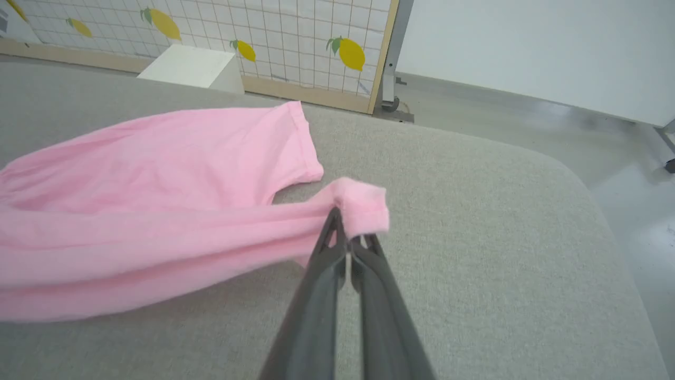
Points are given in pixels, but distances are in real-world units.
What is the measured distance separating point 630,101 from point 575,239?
41.33 inches

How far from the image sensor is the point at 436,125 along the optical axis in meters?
0.955

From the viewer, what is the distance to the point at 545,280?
0.862 feet

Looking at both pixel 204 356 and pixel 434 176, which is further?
pixel 434 176

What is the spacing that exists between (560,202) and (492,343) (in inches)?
8.67

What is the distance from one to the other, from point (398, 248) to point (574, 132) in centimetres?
118.4

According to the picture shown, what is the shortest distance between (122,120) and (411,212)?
14.83 inches

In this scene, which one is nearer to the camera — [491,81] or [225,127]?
[225,127]

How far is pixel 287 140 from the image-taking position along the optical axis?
0.317m

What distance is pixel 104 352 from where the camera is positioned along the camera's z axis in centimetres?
19.0

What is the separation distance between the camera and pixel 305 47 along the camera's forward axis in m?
0.776

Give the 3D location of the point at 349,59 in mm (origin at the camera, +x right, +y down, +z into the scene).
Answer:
(35, -393, 783)

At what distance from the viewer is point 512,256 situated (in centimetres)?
27.1

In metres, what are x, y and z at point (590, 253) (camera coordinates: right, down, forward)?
(0.292, 0.073, 0.293)

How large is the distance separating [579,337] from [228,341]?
1.032 ft

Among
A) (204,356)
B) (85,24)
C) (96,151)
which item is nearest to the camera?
(204,356)

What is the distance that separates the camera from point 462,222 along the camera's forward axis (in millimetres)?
287

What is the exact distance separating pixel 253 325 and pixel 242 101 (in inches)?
12.12

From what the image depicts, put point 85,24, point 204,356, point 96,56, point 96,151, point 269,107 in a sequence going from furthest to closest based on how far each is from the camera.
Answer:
point 96,56, point 85,24, point 269,107, point 96,151, point 204,356

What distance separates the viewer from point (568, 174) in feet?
1.205

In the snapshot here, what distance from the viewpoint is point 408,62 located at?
0.933 metres

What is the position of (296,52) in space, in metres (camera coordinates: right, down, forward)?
(-0.129, -0.421, 0.795)

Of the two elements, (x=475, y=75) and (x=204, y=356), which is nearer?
(x=204, y=356)
